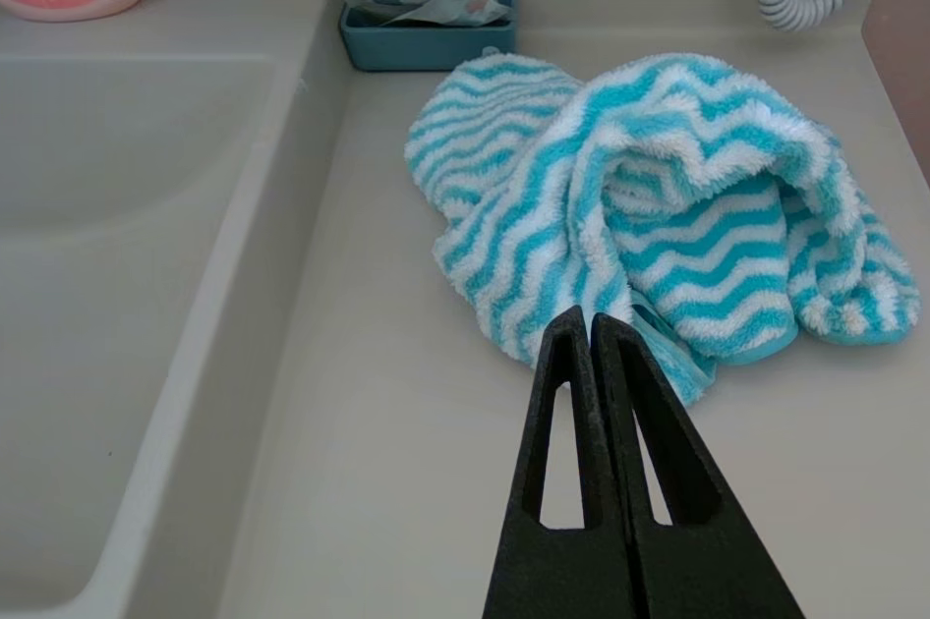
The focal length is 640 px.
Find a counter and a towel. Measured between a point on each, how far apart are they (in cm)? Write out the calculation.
Counter: at (388, 491), depth ≈ 28.4 cm
Towel: at (664, 197), depth ≈ 27.0 cm
Gap in the image plane ≈ 17.6 cm
Depth gap = 28.4 − 27.0 = 1.4 cm
Straight-line distance = √(gap in the image plane² + depth gap²) = √(17.6² + 1.4²) = 17.7 cm
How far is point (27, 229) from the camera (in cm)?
43.4
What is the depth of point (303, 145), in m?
0.347
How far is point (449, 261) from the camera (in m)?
0.310
